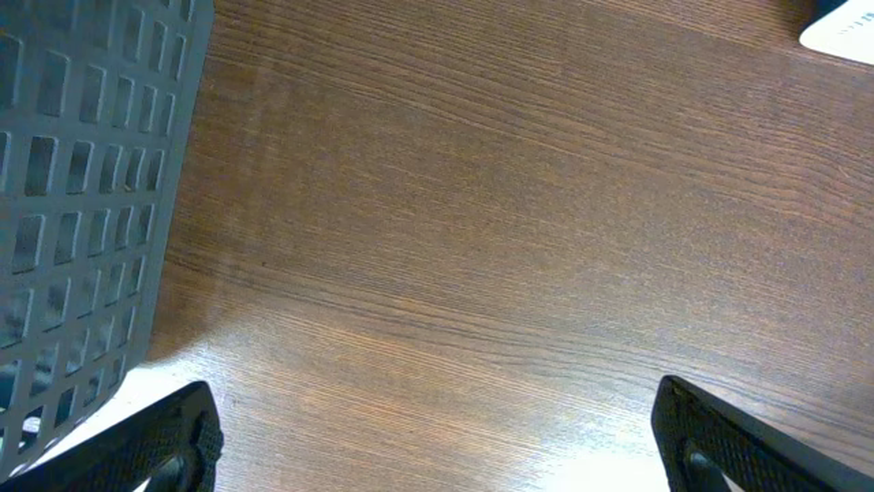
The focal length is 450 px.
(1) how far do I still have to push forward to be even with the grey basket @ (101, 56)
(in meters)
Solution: 0.170 m
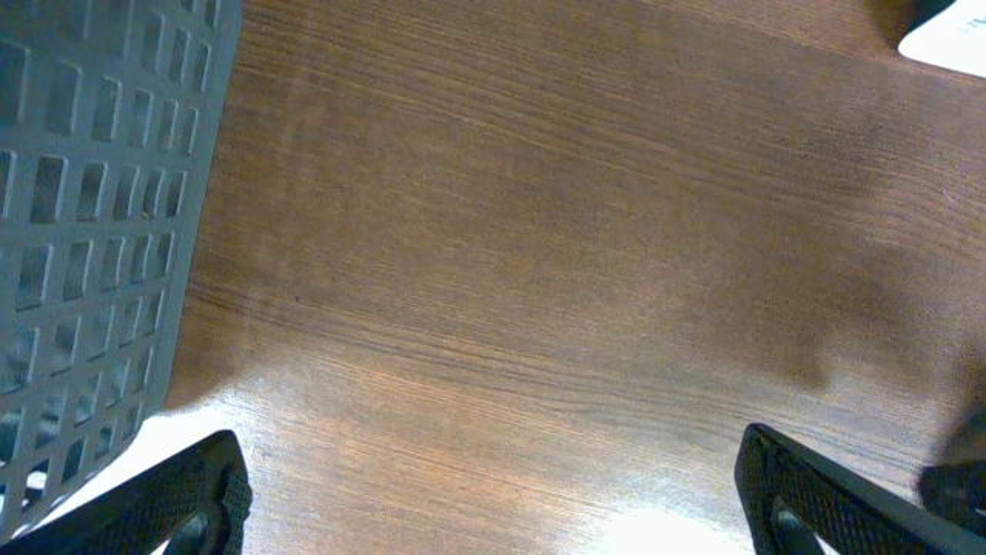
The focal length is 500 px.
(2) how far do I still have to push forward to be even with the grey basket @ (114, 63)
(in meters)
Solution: 0.169 m
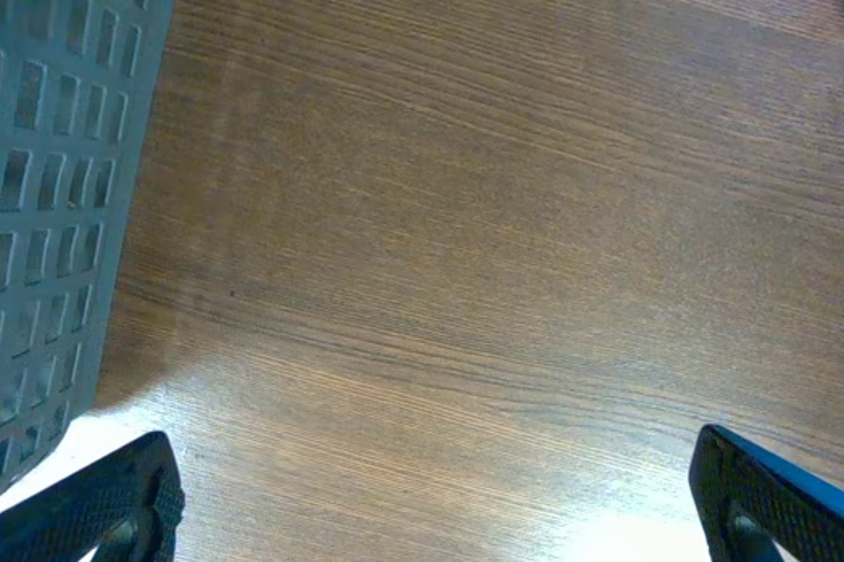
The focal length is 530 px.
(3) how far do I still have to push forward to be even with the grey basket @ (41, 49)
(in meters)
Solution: 0.169 m
